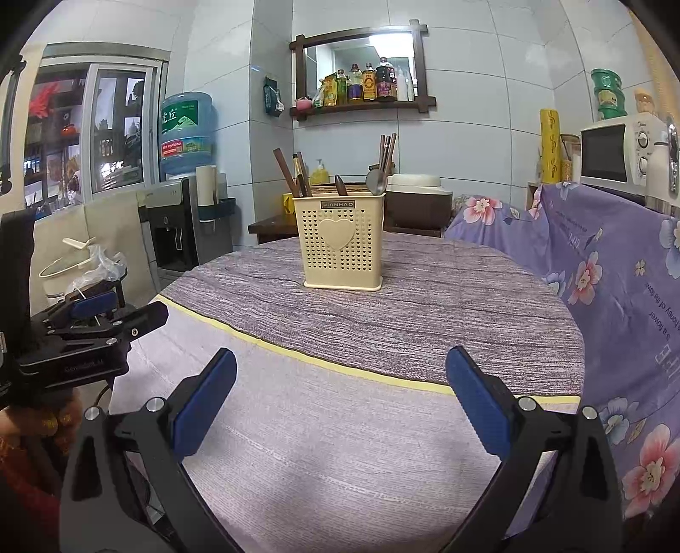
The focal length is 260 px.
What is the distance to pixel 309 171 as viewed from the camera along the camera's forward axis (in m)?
1.393

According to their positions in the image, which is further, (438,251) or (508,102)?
(508,102)

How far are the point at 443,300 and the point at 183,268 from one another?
1.095 meters

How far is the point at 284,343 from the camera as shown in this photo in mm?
305

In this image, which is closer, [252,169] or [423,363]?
[423,363]

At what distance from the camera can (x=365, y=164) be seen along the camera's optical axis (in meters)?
1.287

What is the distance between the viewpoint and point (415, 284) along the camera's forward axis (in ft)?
1.454

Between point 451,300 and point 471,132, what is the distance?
1.108 metres

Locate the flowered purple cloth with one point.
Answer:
(616,272)

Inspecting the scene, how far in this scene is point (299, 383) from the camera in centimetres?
24.2

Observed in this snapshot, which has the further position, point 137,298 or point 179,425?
point 137,298

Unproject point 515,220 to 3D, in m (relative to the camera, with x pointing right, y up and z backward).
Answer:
(0.595, 0.186, -0.731)

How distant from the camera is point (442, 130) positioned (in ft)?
3.581

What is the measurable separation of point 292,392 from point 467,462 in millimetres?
169

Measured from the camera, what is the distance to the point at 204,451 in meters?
0.156

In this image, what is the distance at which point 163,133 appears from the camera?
2.762ft

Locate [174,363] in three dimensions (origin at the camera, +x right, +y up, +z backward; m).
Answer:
(-0.205, -0.109, -0.261)

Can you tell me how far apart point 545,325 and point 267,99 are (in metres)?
1.332
